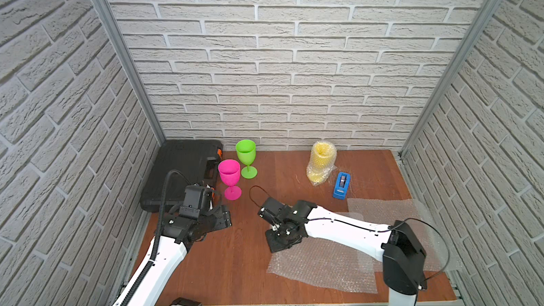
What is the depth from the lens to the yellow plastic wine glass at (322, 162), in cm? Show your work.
Edge pixels: (318, 183), (326, 141)
True size ≈ 18.8 cm
Size in pixels = sqrt((326 - 318)^2 + (183 - 141)^2) = 43 px
Focal length ≈ 250 px
Distance from the camera = focal length * true size / size in pixels = 250 * 18.8 / 43 = 109.3 cm
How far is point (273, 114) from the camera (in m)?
1.10
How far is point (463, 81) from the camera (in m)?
0.89
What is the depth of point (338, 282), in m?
0.84
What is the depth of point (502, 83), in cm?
72.8
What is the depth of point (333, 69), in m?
0.94
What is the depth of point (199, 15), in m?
0.80
